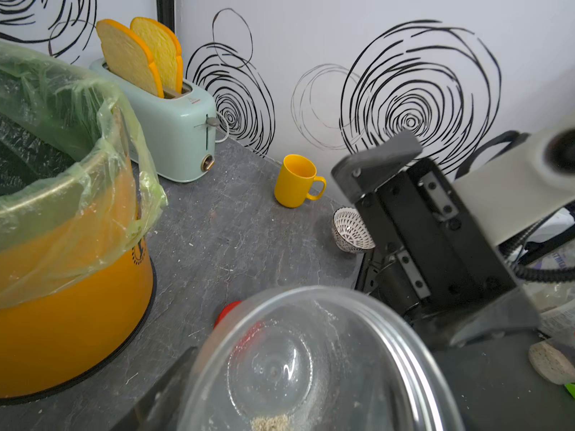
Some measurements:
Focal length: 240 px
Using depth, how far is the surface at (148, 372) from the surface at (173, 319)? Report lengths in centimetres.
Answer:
roughly 6.8 centimetres
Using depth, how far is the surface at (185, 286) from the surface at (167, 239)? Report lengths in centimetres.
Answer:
roughly 9.7 centimetres
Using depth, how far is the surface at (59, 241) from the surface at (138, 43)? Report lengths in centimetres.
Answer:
roughly 37.1 centimetres
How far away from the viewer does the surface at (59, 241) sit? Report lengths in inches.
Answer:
roughly 6.2 inches
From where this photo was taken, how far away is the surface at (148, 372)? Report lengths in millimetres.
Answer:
roughly 321 millimetres
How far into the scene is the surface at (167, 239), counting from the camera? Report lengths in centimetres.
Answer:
roughly 45.2 centimetres
